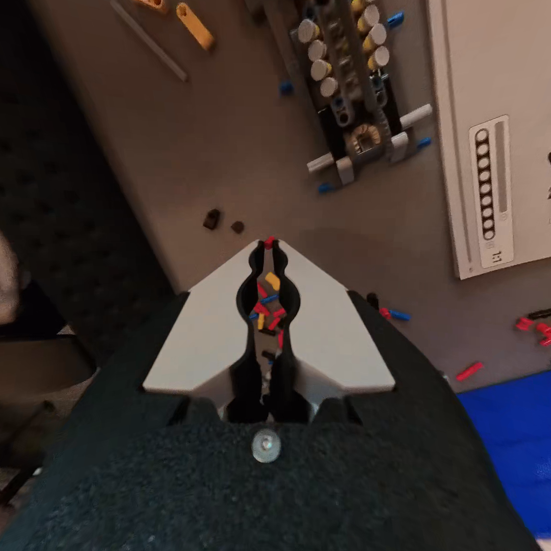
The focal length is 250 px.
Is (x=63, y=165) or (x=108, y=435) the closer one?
(x=108, y=435)

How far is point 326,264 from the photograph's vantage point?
0.666 feet

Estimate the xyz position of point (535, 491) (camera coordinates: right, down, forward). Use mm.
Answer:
(157, 131, 160)

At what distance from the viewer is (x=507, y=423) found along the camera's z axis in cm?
20.0

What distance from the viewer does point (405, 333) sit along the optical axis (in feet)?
0.724

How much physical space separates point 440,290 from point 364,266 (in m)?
0.062

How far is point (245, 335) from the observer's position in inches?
3.07

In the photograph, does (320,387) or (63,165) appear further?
(63,165)

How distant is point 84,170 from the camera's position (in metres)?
0.176

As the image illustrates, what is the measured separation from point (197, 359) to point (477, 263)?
0.204 metres

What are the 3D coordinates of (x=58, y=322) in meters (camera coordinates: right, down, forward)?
(-0.319, 0.068, 0.369)

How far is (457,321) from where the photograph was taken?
0.210 metres

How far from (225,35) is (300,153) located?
8.0 centimetres

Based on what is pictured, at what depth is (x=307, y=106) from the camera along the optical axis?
15.1 centimetres

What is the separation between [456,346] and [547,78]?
186 millimetres

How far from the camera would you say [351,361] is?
7.1cm

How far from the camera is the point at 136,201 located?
0.651 ft

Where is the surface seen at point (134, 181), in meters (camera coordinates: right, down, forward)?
(-0.109, -0.073, 0.192)

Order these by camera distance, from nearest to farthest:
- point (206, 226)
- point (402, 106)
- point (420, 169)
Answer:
point (402, 106) < point (420, 169) < point (206, 226)

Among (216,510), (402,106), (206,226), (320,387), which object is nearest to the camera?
(216,510)

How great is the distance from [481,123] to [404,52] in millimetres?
62

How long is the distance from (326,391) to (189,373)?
3.6 centimetres

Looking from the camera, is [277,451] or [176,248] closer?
[277,451]
